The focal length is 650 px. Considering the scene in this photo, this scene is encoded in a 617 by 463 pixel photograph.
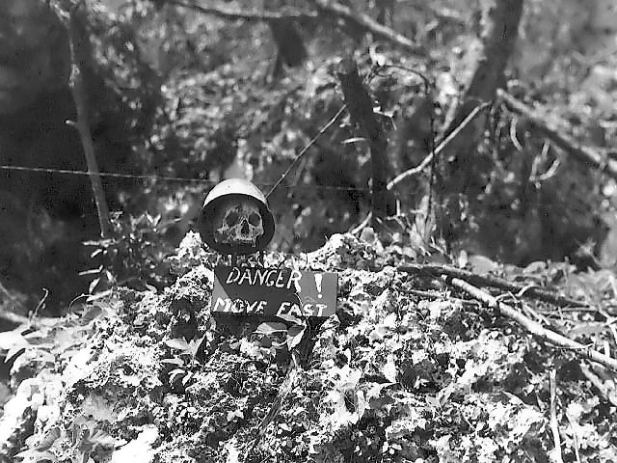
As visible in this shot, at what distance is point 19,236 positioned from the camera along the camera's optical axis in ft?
6.76

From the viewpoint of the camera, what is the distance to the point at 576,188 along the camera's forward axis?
302 cm

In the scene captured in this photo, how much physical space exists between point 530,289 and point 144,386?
3.85 feet

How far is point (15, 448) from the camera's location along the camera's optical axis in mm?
1479

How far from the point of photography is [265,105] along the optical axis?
2.83 meters

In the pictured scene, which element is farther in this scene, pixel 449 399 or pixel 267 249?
pixel 267 249

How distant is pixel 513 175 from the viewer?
286 cm

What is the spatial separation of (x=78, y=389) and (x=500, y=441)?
0.93 meters

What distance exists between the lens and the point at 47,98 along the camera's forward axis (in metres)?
2.22

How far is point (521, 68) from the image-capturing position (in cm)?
464

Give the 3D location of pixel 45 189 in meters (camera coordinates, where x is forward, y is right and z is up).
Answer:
(2.06, -0.84, 0.13)

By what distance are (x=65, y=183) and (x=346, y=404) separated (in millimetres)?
1221

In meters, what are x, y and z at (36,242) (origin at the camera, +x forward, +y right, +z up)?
(2.09, -0.88, -0.04)

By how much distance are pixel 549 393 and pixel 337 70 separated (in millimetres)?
1188

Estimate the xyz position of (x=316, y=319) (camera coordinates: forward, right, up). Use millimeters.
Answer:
(1504, 19, -205)

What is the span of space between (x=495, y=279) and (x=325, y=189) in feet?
2.77

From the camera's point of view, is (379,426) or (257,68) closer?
(379,426)

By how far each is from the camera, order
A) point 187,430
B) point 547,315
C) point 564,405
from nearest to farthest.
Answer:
1. point 187,430
2. point 564,405
3. point 547,315

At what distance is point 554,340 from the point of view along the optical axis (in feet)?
5.36

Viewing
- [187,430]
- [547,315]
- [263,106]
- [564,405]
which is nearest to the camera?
[187,430]

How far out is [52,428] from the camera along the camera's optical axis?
4.53 feet

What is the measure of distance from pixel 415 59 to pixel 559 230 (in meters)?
1.11

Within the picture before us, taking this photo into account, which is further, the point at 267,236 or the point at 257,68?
the point at 257,68
